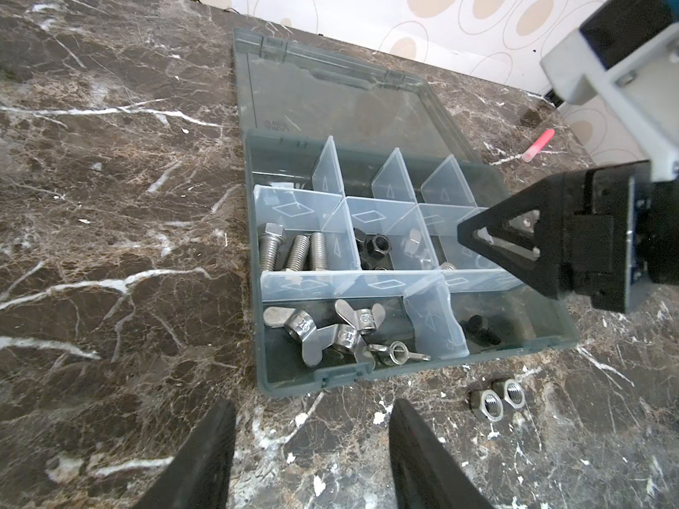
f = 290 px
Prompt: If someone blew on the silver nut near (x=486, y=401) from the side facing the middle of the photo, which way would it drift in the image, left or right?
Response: Right.

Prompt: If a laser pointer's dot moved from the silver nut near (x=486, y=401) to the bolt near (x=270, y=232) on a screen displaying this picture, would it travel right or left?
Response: Left.

